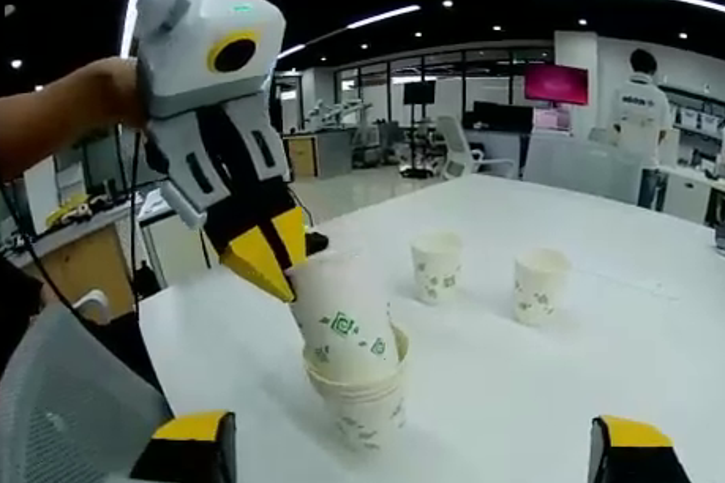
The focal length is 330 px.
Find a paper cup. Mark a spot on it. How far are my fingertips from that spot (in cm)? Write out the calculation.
Where the fingertips would meet: at (438, 392), depth: about 12.8 cm
Paper cup: at (438, 248), depth: about 44.0 cm
Forward = object depth - fingertip depth = 44.0 - 12.8 = 31.2 cm
Right of the fingertips: about 2.5 cm
Down from the fingertips: about -6.7 cm
Total distance = sqrt(forward^2 + right^2 + down^2) = sqrt(31.2^2 + 2.5^2 + (-6.7)^2) = 32.0 cm
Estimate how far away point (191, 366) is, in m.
0.322
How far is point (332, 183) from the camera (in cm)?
467.0
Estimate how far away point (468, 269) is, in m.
0.545
